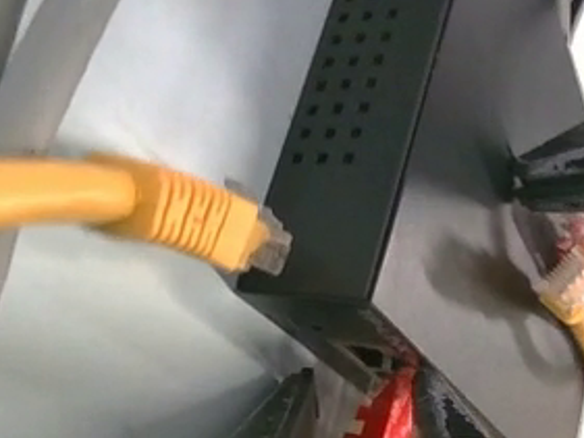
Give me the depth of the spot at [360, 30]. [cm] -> 15.4
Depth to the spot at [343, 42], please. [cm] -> 15.5
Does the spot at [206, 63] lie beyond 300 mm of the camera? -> no
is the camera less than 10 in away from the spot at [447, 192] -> yes
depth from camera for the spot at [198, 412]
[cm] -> 13.3
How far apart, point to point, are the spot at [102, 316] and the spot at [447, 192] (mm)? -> 69
